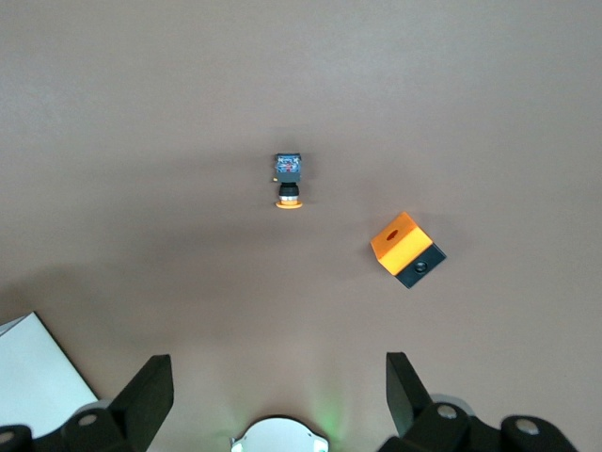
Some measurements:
What's the camera's distance to the point at 283,102?

approx. 50.9 cm

What's the z-distance of the orange block at 403,243 from the camera?

approx. 49.4 cm

Check: the point at 296,95 nearer than 40 cm to camera?

no

What's the depth of the point at 488,175 in this frame?

approx. 53.6 cm

Give me the range from the camera to the point at 308,99.

approx. 50.7 cm

please estimate depth for the point at 214,95

approx. 50.7 cm

